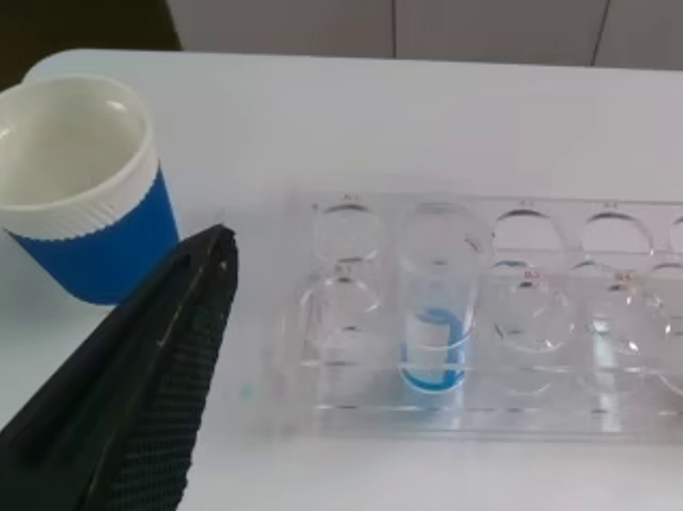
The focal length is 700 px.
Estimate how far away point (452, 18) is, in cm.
132.3
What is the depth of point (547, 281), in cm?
27.8
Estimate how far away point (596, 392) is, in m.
0.310
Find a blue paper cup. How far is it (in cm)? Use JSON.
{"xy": [54, 165], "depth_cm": 29.8}
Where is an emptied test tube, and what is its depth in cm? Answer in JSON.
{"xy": [444, 238], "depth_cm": 27.1}
